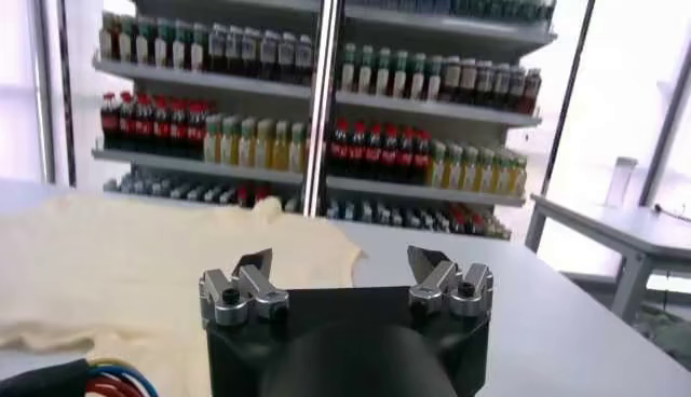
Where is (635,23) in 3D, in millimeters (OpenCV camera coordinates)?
(1616, -1021, 1979)

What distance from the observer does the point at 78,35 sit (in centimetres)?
198.9

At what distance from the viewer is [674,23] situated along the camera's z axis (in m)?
2.011

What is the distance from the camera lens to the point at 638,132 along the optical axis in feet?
7.420

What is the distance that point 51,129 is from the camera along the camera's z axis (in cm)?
213.7

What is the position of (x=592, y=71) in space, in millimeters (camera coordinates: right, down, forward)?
(1420, -774, 2044)

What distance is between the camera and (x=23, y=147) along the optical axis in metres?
2.160

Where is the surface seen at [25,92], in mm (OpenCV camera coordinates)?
(-1872, -656, 2049)

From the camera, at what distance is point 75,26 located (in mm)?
1973

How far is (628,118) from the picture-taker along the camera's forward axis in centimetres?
221.5

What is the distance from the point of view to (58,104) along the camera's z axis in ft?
6.939

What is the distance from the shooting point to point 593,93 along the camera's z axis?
210.1cm
